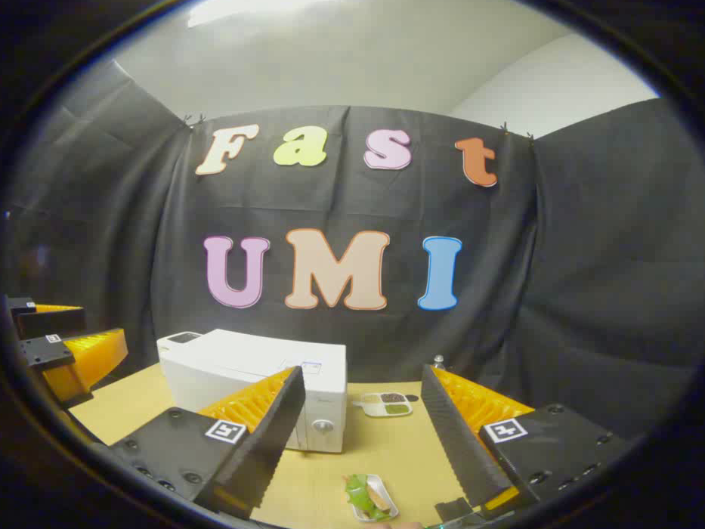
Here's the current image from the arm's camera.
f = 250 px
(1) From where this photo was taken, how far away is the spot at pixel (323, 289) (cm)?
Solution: Around 88.4 centimeters
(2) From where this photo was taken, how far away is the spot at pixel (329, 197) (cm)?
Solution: Around 90.8 centimeters
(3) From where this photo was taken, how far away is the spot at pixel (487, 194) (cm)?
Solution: Around 93.1 centimeters
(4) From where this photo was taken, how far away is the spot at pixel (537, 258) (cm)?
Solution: Around 86.6 centimeters
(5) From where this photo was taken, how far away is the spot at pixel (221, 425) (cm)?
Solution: Around 6.6 centimeters
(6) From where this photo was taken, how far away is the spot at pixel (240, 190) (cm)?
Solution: Around 90.7 centimeters
